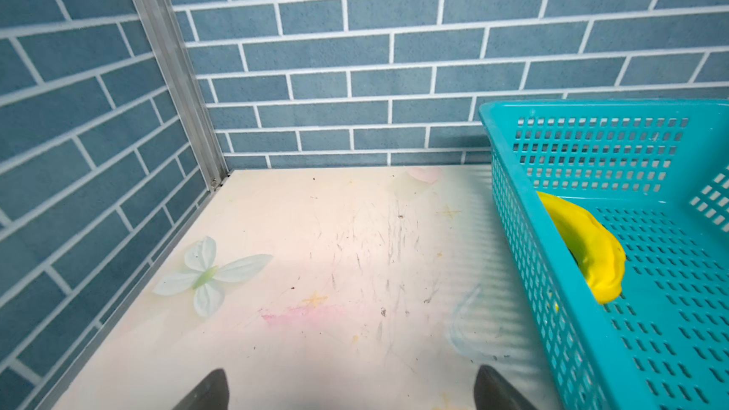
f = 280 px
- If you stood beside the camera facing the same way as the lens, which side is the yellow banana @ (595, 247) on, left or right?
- Right.
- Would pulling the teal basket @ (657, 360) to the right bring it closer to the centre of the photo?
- No.
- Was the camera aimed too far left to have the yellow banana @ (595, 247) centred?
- Yes.
